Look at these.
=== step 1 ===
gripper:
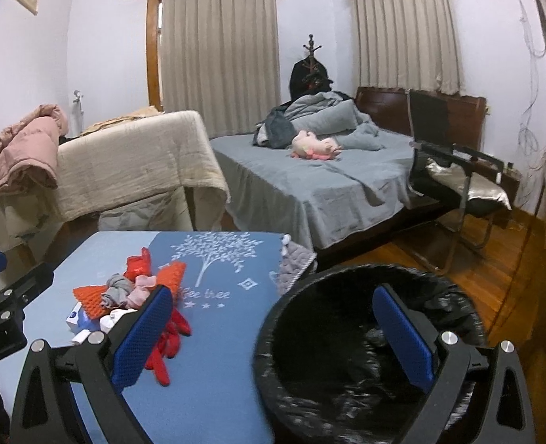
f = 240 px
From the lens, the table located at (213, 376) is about 26.4cm away.
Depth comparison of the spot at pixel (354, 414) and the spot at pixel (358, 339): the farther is the spot at pixel (358, 339).
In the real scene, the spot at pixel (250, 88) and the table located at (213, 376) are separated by 297.3cm, point to point.
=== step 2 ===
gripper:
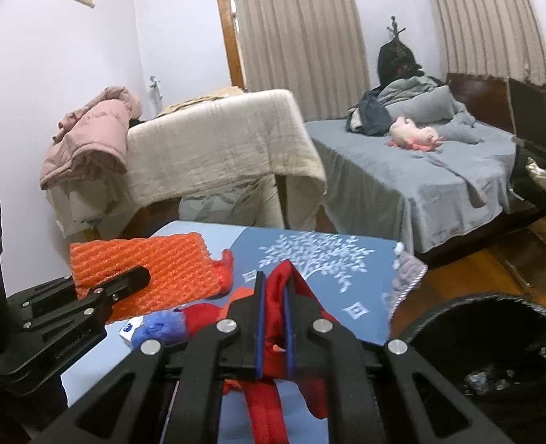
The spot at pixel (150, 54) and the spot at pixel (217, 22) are 81.6cm apart.
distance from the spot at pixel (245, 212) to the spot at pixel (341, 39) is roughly 227.3cm
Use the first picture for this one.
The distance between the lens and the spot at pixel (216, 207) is 88.8cm.
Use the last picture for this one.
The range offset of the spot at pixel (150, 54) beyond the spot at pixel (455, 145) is 93.6cm.
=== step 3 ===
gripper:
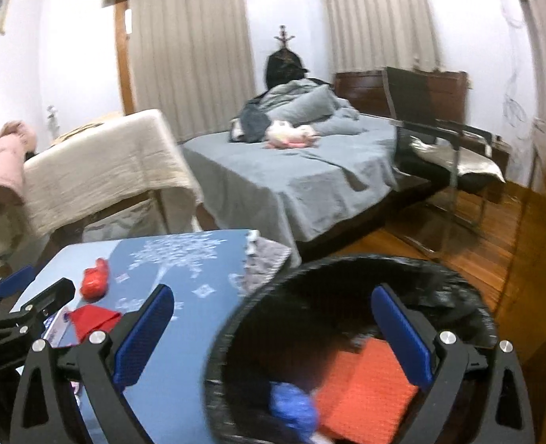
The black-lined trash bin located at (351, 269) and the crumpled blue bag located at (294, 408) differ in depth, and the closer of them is the crumpled blue bag.
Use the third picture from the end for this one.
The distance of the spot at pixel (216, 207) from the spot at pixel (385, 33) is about 290.0cm.
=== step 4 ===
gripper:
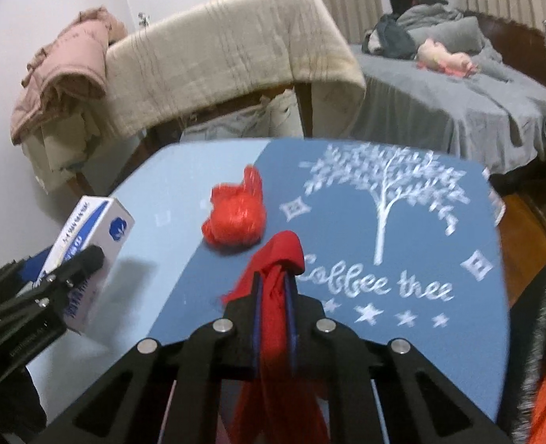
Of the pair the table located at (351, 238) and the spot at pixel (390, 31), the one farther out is the spot at pixel (390, 31).
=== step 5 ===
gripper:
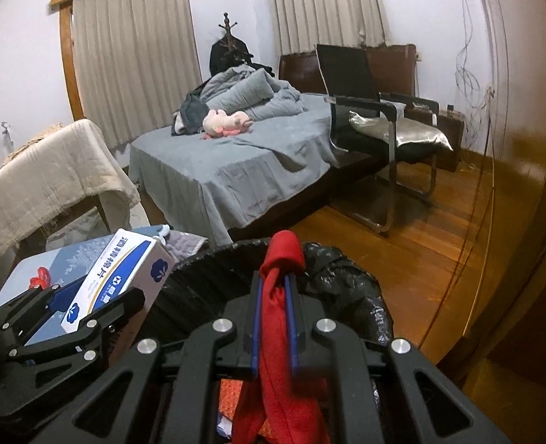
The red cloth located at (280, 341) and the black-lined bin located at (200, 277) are 29.0cm apart.
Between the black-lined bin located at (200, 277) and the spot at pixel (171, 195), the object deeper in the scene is the spot at pixel (171, 195).
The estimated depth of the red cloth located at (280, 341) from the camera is 9.2cm.
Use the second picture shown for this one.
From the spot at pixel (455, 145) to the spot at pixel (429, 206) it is 64.3cm.
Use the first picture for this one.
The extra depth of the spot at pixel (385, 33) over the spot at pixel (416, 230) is 55.9cm.
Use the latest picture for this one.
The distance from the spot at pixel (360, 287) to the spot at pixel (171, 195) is 129.6cm.
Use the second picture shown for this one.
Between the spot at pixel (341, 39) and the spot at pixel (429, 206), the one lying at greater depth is the spot at pixel (341, 39).
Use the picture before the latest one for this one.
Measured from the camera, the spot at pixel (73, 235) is 14.0cm away.
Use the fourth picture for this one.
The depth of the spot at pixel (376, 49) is 112.6cm.
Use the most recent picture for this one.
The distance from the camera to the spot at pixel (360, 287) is 25.0cm.
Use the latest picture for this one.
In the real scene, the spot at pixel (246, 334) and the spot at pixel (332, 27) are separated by 283.1cm, point to point.
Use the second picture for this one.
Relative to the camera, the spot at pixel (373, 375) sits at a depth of 6.4cm.
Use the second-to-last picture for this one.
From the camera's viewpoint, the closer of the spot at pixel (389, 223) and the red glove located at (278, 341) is the red glove located at (278, 341).
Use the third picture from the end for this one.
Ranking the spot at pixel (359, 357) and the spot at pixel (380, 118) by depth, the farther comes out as the spot at pixel (380, 118).
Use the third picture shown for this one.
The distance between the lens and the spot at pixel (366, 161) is 107.8cm.
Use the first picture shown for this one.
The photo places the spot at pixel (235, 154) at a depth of 164.6cm.
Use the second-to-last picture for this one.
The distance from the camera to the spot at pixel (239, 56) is 48.3cm.
